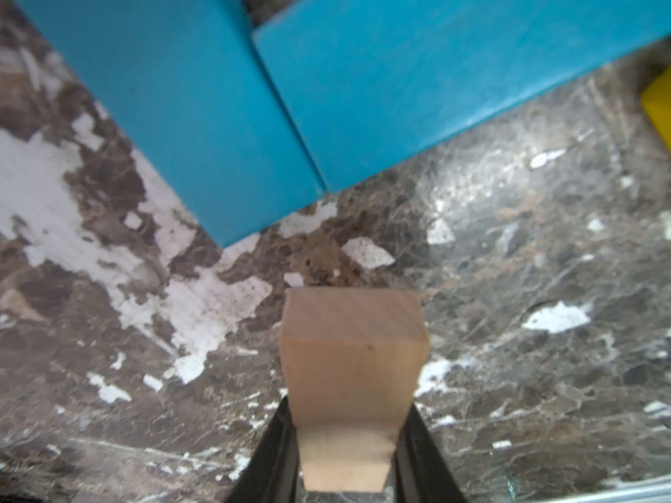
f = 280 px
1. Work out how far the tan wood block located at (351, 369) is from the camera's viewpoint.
66 millimeters
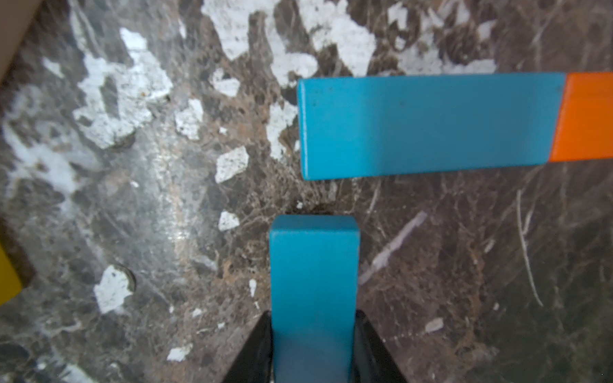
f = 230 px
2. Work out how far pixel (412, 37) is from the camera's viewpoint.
81 millimeters
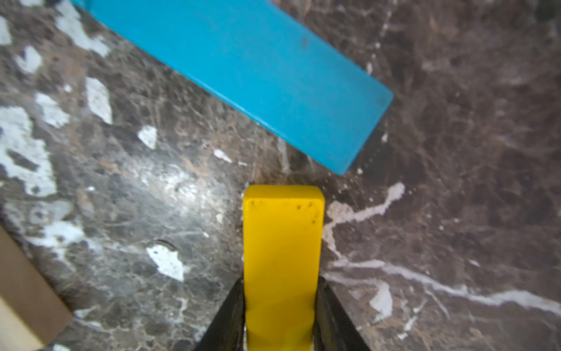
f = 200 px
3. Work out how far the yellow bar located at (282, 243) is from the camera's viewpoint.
75 millimeters
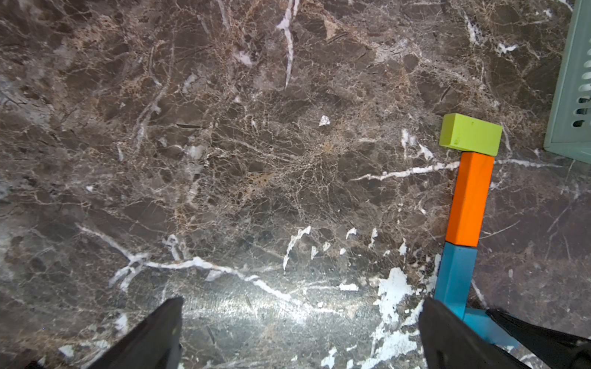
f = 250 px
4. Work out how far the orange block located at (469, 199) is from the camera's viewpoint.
249 millimeters
